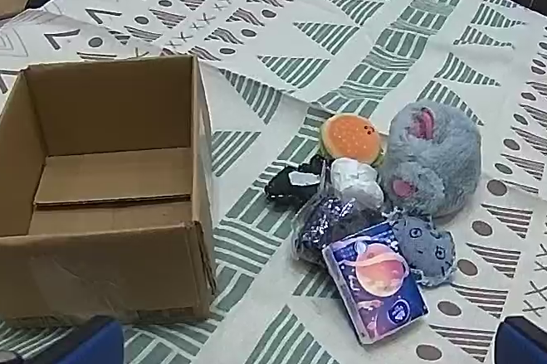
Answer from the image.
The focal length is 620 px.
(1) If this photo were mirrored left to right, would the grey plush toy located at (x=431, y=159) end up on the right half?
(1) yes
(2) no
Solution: (2) no
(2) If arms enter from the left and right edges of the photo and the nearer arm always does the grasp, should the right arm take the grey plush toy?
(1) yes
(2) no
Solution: (1) yes
